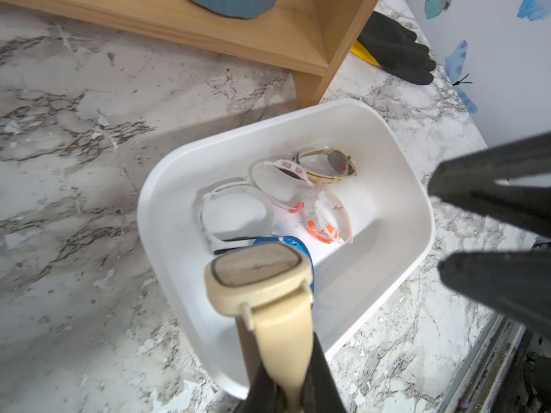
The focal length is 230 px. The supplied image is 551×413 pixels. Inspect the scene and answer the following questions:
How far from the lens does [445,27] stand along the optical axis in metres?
0.474

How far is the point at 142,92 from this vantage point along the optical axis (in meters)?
0.226

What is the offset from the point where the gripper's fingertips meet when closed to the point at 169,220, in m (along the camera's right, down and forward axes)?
(-0.090, -0.041, 0.098)

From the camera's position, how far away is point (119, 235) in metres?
0.188

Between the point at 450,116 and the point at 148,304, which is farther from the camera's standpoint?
the point at 450,116

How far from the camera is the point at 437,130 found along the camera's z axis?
394 millimetres

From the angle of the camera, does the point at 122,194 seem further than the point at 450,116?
No

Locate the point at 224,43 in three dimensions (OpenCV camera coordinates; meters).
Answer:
(-0.039, -0.118, 0.184)

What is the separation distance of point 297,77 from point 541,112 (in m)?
0.494

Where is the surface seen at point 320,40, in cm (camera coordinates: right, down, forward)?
(4.4, -15.0, 22.4)

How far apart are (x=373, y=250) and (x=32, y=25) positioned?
1.217 feet

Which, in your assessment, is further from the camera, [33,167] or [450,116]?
[450,116]

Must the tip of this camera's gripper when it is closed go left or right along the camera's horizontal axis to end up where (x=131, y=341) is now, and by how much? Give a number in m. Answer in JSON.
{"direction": "left", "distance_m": 0.109}

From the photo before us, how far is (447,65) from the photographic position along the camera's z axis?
1.635 feet

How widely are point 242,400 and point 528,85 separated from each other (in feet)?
2.194

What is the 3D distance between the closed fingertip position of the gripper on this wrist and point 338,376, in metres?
0.166

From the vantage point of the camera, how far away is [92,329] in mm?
167

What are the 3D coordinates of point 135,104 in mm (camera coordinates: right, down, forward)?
(-126, -87, 221)

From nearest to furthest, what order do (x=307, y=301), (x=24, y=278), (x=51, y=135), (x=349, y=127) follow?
(x=307, y=301)
(x=24, y=278)
(x=51, y=135)
(x=349, y=127)

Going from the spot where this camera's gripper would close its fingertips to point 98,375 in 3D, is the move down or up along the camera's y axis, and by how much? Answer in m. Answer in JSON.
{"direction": "down", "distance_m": 0.054}

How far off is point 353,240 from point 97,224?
0.238 metres

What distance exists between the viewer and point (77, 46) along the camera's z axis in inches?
8.55

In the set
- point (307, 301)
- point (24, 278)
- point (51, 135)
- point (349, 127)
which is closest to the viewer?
point (307, 301)

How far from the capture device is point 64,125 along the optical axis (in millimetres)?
197

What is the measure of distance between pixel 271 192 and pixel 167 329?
13.5 cm

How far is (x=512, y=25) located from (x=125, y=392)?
741mm

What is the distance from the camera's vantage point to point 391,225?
0.873ft
